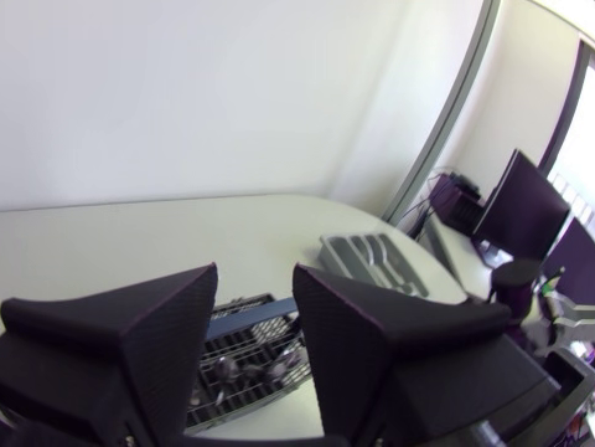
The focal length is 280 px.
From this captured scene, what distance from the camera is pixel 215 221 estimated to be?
0.685m

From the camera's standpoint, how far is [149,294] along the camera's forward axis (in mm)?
63

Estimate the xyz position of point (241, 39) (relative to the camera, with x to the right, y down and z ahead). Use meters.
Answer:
(-0.113, -0.409, 0.519)

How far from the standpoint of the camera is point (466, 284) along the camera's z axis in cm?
96.8

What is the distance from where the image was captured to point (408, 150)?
4.381 ft

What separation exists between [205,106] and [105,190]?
31.6cm

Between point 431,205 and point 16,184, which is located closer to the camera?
point 16,184

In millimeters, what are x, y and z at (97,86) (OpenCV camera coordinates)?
(-382, -265, 395)

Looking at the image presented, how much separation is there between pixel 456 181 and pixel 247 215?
3.808ft

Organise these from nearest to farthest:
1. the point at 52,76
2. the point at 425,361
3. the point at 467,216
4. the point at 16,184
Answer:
1. the point at 425,361
2. the point at 52,76
3. the point at 16,184
4. the point at 467,216

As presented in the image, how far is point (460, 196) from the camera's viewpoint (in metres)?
1.256

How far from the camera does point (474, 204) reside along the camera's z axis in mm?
1273

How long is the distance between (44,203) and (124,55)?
1.283 ft

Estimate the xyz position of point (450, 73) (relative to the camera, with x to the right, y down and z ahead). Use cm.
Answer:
(81.9, -72.9, 114.0)

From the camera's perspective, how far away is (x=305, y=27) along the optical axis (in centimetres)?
58.5

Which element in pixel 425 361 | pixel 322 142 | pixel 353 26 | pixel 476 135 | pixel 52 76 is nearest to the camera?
pixel 425 361

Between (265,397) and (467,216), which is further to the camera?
(467,216)

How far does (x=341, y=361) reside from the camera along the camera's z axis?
0.221ft

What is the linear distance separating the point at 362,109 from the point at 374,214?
747 mm

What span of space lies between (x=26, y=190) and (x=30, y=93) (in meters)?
0.230

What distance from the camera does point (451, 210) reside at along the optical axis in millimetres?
1298

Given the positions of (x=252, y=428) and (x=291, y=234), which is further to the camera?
(x=291, y=234)

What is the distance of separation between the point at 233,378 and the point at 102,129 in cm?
53.3
